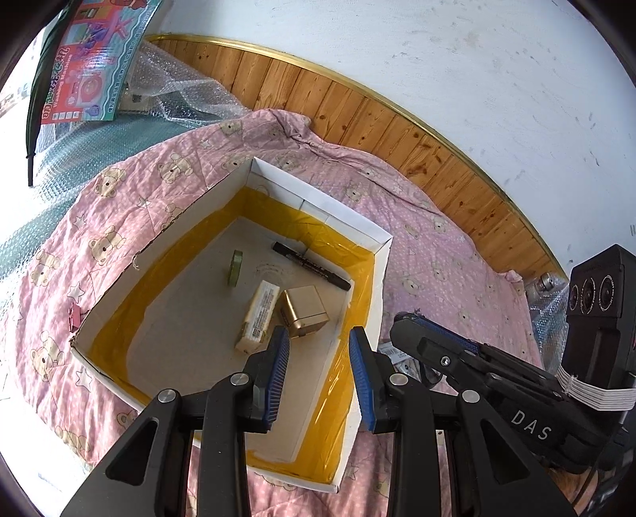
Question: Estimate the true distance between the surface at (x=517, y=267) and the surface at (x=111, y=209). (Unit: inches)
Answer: 46.4 in

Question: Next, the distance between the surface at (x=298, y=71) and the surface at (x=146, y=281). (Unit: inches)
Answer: 24.3 in

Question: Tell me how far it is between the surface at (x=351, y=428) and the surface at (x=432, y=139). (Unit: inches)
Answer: 25.9 in

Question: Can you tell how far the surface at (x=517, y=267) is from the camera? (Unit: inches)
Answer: 27.6 in

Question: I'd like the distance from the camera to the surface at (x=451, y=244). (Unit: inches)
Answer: 25.3 in

